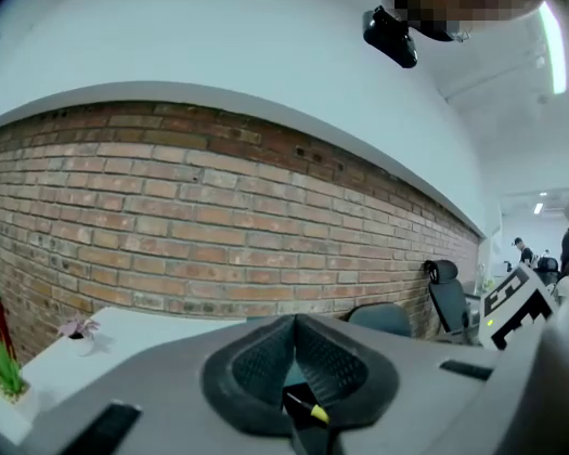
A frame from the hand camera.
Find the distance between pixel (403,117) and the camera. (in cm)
Roughly 64.8 cm from the viewpoint.
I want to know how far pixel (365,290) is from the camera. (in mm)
Close to 660 mm.
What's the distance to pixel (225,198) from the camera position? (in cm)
Estimated at 49.8 cm.
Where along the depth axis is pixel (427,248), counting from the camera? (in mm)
It's about 868 mm away.
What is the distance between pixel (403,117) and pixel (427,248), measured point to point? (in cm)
Close to 82.9 cm.
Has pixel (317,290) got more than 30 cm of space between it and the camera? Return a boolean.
true
